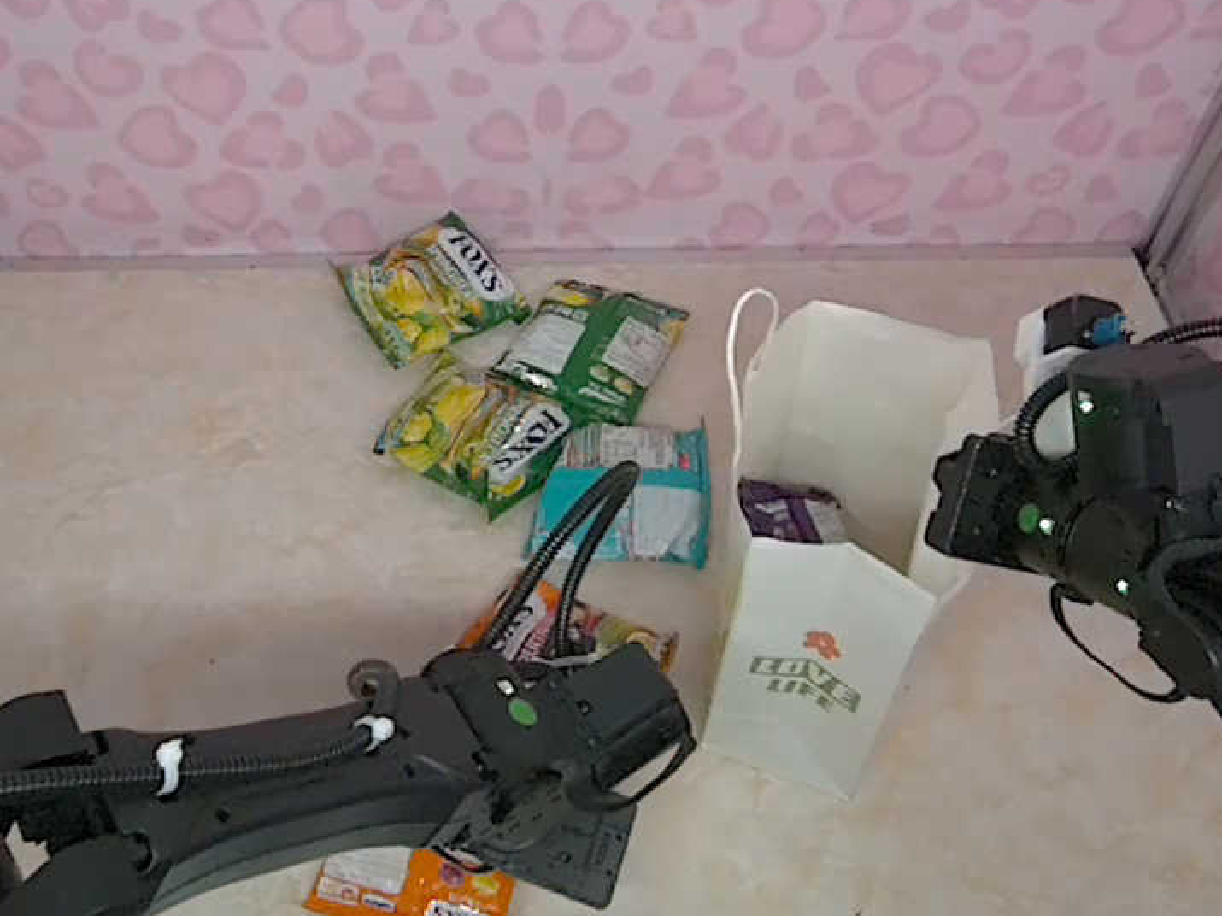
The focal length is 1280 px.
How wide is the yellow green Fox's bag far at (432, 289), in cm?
14.2
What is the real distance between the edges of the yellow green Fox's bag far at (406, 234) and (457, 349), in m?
0.128
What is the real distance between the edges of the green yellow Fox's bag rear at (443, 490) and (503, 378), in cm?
10.7
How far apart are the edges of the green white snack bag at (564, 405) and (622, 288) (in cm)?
12.6
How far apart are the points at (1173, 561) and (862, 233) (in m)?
0.745
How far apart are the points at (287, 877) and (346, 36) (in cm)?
66.1
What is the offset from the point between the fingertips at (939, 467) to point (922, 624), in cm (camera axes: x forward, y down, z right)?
-5.5, 8.4, -2.9
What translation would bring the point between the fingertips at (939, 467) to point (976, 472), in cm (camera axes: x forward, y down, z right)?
-10.7, -0.6, -1.9
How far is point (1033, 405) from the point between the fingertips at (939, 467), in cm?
13.8
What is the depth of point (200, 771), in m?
0.489
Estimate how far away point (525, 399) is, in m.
1.076
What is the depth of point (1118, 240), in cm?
127.3
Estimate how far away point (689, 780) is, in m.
0.908
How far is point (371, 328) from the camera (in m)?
1.155
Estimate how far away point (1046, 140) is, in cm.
118.1
